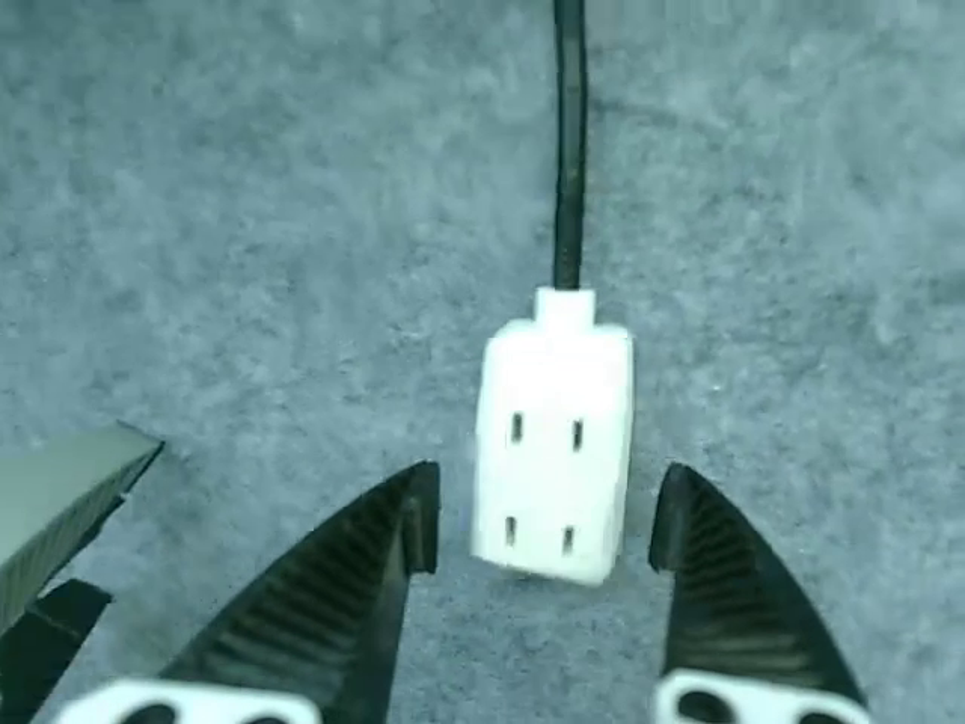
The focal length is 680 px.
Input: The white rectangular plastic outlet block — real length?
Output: 5.8 centimetres
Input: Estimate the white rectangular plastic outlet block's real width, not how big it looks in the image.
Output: 3.1 centimetres
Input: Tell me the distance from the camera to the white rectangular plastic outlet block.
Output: 13.2 centimetres
